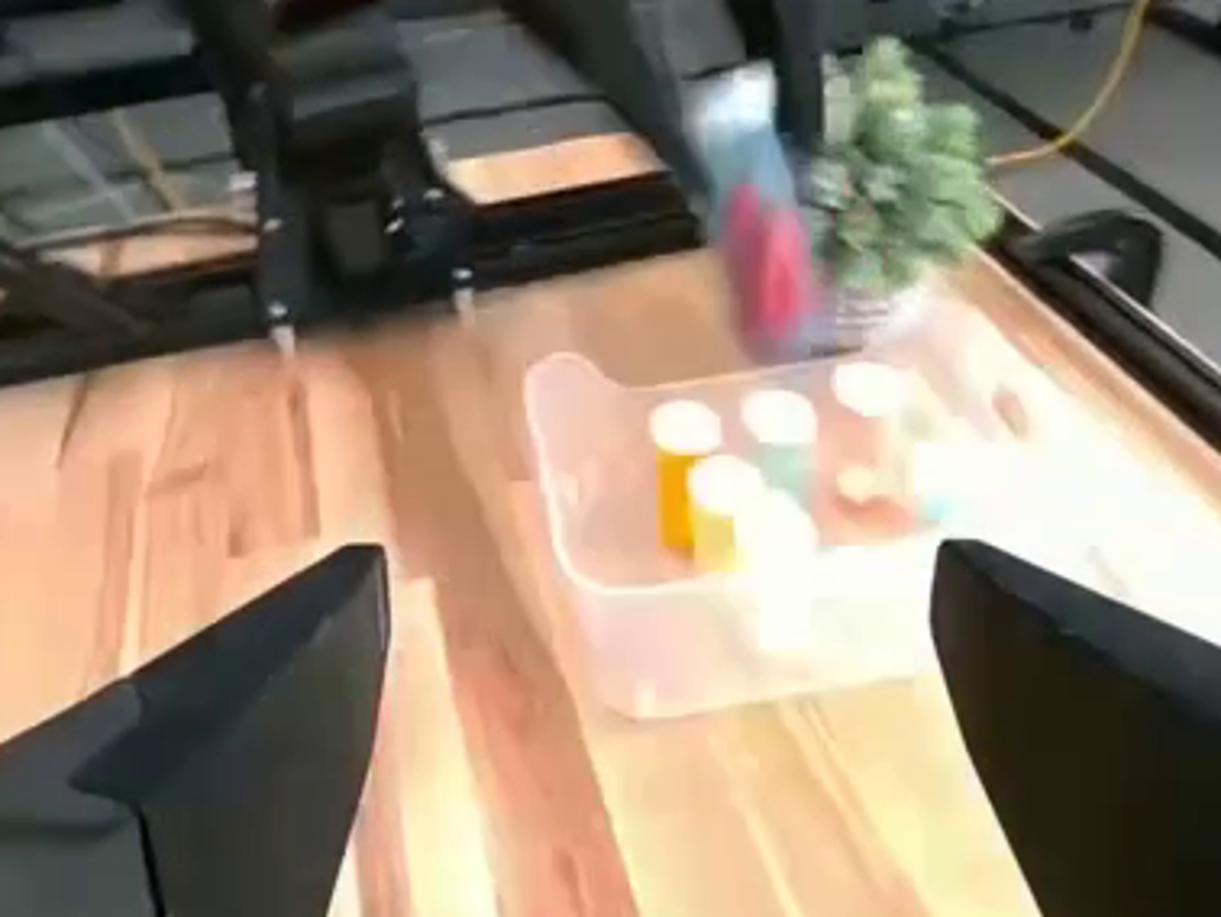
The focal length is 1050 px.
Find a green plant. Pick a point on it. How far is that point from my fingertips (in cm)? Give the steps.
Where the fingertips would meet: pixel (677, 578), depth ≈ 10.9 cm
Green plant: pixel (899, 195), depth ≈ 48.2 cm
Forward = object depth − fingertip depth = 48.2 − 10.9 = 37.3 cm
Right of the fingertips ≈ 13.9 cm
Down from the fingertips ≈ -11.3 cm
Straight-line distance = √(forward² + right² + down²) = √(37.3² + 13.9² + (-11.3)²) = 41.4 cm
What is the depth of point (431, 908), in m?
0.34
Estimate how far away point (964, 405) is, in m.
0.51
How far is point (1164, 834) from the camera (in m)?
0.07
